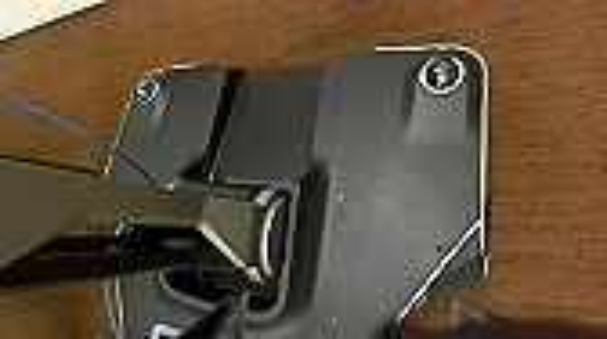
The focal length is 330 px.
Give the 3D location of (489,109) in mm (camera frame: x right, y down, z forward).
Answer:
(269, -85, 469)

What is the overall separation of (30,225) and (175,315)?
36.1 centimetres

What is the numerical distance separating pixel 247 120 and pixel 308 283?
0.308 metres

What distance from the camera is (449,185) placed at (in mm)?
412

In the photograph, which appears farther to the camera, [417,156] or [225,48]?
[225,48]

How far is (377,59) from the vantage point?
488 mm

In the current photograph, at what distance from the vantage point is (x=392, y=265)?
40.2 cm

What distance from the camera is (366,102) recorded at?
0.475 metres

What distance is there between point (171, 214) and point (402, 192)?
28.1 cm

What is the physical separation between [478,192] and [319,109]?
0.244 metres

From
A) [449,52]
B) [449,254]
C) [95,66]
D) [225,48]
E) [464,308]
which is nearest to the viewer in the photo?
[464,308]

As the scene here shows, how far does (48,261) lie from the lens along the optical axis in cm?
21.9

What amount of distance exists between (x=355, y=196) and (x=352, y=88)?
166 millimetres

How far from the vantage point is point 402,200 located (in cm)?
42.2

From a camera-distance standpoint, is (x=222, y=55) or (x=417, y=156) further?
(x=222, y=55)

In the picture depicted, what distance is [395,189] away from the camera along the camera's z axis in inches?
16.86

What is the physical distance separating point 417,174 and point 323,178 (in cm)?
12.5

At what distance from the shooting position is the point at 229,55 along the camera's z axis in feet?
2.257

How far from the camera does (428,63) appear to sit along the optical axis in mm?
452

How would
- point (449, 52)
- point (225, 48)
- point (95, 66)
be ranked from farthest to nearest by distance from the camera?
point (95, 66), point (225, 48), point (449, 52)

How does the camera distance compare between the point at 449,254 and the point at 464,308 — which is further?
the point at 449,254

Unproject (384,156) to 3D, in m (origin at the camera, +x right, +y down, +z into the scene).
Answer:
(0.112, -0.016, 0.445)

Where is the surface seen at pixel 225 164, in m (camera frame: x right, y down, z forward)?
(-0.134, -0.008, 0.570)
